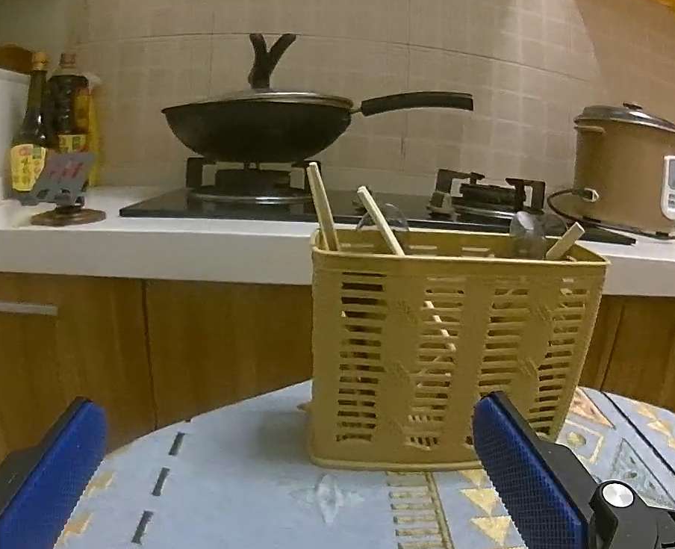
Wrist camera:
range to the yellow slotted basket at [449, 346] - 25.8 cm
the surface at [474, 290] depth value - 24.7 cm
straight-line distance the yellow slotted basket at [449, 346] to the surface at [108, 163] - 95.6 cm
